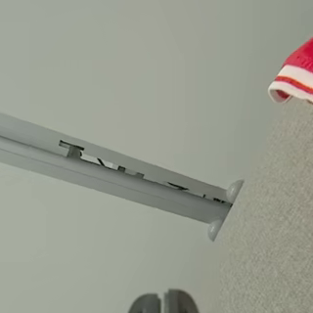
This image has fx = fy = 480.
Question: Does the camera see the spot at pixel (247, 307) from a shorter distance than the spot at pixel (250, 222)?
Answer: Yes.

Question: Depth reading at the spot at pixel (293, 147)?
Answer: 349 mm.

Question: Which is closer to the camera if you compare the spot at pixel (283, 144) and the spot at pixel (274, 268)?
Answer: The spot at pixel (274, 268).

